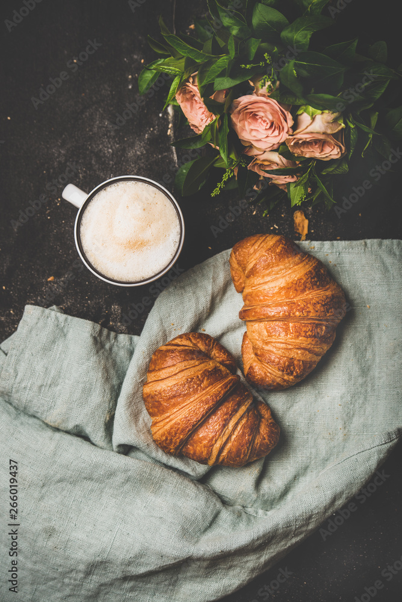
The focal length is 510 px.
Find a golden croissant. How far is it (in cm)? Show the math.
Location: (283, 309)
Endpoints: (274, 234), (290, 386)
Size in the image = sqrt((290 - 274)^2 + (386 - 234)^2) = 153 px
Actual size: about 13.9 cm
Depth = focal length * actual size / size in the image = 510 * 13.9 / 153 = 46.3 cm
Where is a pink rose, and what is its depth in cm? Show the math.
Location: (260, 122)
Endpoints: (231, 105), (287, 137)
Size in the image = sqrt((287 - 231)^2 + (137 - 105)^2) = 64 px
Actual size: about 4.7 cm
Depth = focal length * actual size / size in the image = 510 * 4.7 / 64 = 37.5 cm
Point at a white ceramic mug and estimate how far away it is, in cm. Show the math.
Location: (82, 206)
Endpoints: (65, 188), (174, 261)
Size in the image = sqrt((174 - 65)^2 + (261 - 188)^2) = 131 px
Actual size: about 11.4 cm
Depth = focal length * actual size / size in the image = 510 * 11.4 / 131 = 44.4 cm
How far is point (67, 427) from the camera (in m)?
0.50
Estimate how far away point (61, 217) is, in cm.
52.9
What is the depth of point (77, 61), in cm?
52.2
